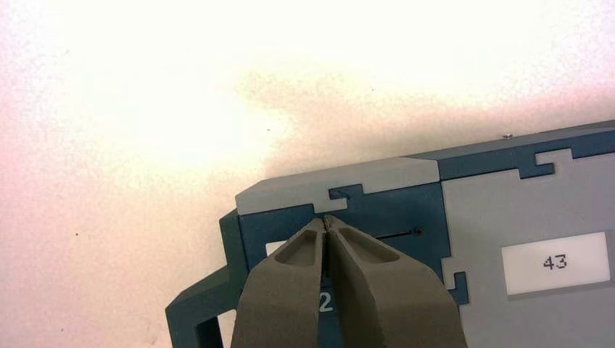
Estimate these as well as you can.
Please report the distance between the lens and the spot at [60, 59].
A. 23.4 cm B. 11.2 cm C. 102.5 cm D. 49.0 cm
A

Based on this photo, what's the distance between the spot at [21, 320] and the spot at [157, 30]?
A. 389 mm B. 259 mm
B

